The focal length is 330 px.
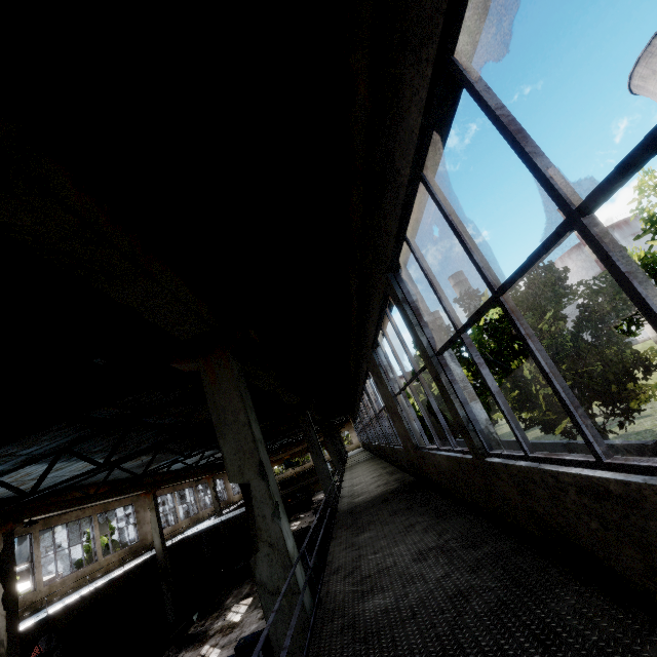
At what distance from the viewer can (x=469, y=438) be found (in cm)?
401

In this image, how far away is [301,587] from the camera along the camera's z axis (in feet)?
12.7

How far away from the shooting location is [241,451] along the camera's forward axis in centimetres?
433

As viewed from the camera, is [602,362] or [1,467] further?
[602,362]

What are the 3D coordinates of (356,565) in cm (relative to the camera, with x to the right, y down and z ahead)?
(43, 358, 498)

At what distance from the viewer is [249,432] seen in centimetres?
440

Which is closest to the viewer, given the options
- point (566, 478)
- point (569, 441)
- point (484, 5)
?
point (484, 5)

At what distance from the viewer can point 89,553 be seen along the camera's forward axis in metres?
40.1

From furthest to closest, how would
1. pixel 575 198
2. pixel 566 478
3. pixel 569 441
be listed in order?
pixel 569 441, pixel 566 478, pixel 575 198

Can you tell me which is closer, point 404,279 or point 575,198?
point 575,198

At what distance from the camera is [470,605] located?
9.64ft

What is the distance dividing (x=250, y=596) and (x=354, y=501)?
14.4 m

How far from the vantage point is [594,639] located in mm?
2098

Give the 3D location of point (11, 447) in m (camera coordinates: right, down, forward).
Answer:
(-10.45, 3.91, 10.84)

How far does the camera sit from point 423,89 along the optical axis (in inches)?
89.4

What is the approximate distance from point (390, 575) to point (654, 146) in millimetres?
4841

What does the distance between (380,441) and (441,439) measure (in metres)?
9.14

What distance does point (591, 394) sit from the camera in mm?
13922

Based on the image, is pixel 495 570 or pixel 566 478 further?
pixel 495 570

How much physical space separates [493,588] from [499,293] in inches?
108

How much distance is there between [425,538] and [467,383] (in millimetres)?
2570

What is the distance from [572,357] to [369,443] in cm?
1741

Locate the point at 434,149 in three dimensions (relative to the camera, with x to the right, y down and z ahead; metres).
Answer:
(0.90, -1.51, 2.77)
